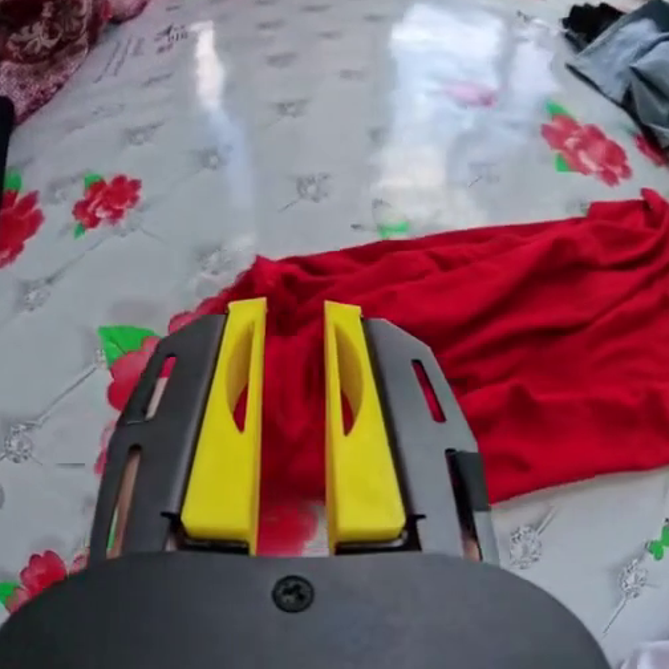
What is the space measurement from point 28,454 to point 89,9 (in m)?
0.777

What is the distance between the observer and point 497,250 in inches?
12.98

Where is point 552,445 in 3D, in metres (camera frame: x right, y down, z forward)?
(0.177, 0.091, 0.269)

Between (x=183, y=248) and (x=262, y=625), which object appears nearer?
(x=262, y=625)

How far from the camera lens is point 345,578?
5.1 cm

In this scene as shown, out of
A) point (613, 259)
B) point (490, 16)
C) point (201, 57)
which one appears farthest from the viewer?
point (490, 16)

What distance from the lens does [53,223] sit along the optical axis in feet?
1.089

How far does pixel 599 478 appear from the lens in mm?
258

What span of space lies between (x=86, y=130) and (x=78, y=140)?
0.020 metres

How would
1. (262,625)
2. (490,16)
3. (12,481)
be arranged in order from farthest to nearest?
(490,16) → (12,481) → (262,625)

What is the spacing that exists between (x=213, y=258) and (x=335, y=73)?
34.3cm

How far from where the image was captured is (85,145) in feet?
1.255

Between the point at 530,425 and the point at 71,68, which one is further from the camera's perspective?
the point at 71,68

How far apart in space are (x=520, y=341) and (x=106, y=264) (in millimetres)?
387

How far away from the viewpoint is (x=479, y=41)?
517mm

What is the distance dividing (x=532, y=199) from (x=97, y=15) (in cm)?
84.4

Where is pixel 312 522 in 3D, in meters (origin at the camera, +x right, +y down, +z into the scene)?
(-0.014, 0.131, 0.243)

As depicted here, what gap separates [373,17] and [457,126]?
359 millimetres

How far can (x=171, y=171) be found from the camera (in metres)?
0.361

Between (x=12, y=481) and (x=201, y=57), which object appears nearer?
(x=12, y=481)

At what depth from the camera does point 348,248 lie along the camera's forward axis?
0.325 metres

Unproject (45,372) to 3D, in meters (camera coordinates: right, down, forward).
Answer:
(-0.255, 0.039, 0.270)

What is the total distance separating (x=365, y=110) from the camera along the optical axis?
41.0 centimetres
